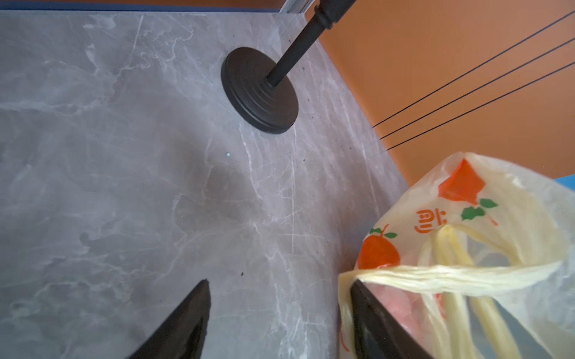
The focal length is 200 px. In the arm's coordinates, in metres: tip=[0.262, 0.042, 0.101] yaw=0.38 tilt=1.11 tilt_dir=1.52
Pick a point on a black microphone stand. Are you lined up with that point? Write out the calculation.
Black microphone stand: pixel (258, 93)
Spot straight below the gripper: (207, 289)
Error right in the picture ≈ 0.021 m
Error up in the picture ≈ 0.200 m
Picture right, in the arm's axes = (cos(yaw), sin(yaw)) = (cos(0.38), sin(0.38)) = (0.929, 0.371)
Picture up, in the arm's axes = (-sin(yaw), cos(yaw)) = (-0.371, 0.929)
Move = error right × picture right + error up × picture up = 0.021 × (0.929, 0.371) + 0.200 × (-0.371, 0.929) = (-0.055, 0.194) m
Goal = tip + move = (0.262, 0.042) + (-0.055, 0.194) = (0.207, 0.236) m
Length of the move = √((-0.055)² + 0.194²) = 0.202 m
Lined up (within 0.02 m)? 0.202 ≥ 0.02, so no
